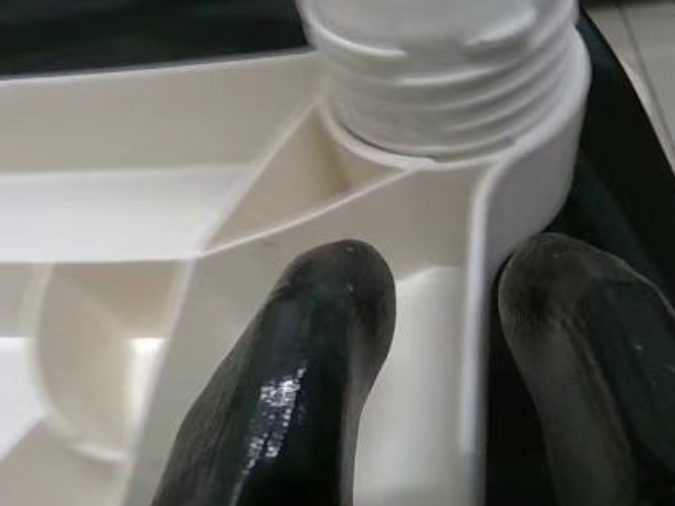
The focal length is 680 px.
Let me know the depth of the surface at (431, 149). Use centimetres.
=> 15.5 centimetres
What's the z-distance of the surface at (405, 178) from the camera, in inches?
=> 6.2 inches
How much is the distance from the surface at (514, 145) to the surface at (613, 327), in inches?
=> 3.7 inches
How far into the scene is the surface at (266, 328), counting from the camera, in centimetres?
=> 7.2 centimetres
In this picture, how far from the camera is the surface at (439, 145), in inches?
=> 6.0 inches
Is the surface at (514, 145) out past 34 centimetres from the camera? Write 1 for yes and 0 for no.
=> 0
